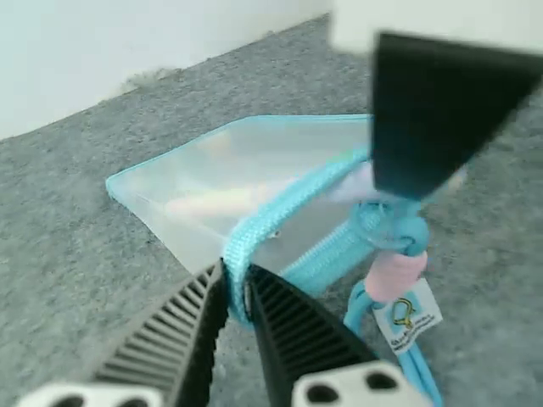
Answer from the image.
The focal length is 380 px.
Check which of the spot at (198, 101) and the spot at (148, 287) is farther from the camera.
spot at (198, 101)
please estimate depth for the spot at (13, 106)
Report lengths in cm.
39.7
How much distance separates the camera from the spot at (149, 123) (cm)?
37.9
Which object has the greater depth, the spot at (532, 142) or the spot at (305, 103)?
spot at (305, 103)
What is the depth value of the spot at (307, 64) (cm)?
39.5
